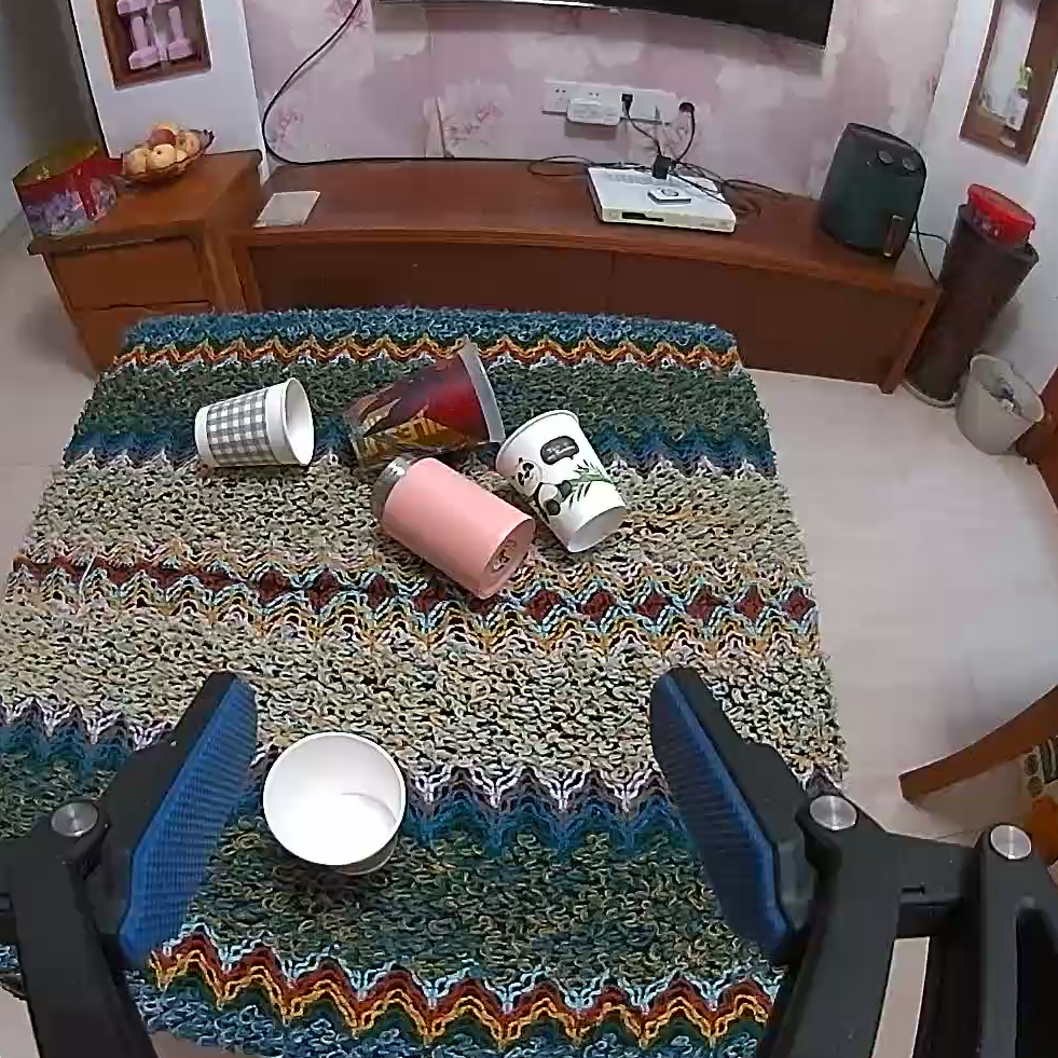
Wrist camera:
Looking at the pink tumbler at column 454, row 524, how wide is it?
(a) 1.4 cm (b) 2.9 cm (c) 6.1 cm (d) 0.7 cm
c
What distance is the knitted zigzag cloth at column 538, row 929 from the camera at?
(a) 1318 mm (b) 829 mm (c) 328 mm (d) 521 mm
c
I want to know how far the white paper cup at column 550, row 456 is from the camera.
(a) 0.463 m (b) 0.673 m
a
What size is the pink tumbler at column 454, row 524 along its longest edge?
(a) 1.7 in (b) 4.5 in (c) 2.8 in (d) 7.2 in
b
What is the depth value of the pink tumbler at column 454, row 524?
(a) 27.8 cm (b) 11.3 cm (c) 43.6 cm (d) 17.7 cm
c
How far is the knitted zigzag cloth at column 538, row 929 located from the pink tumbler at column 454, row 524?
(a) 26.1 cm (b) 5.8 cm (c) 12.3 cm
a
